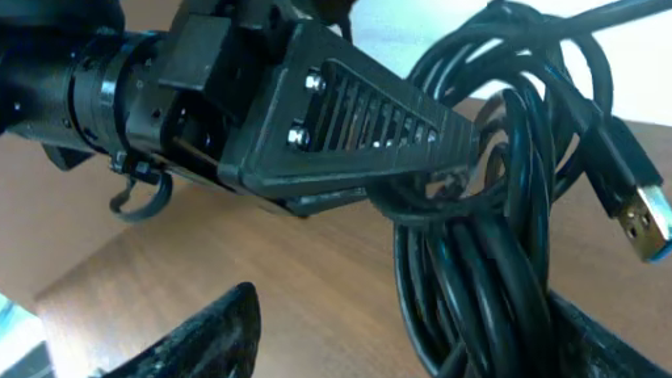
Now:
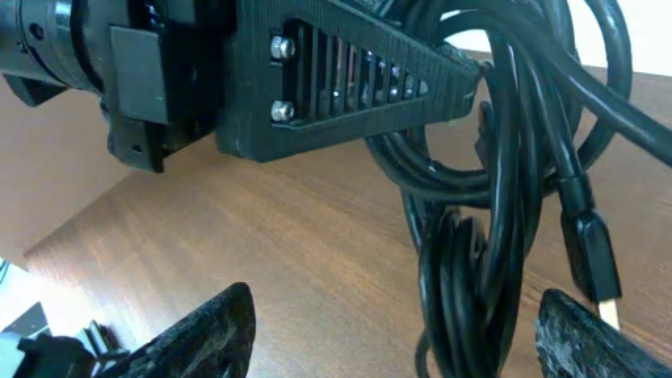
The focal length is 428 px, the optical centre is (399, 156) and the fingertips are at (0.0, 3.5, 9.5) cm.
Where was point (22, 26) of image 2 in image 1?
[69, 103]
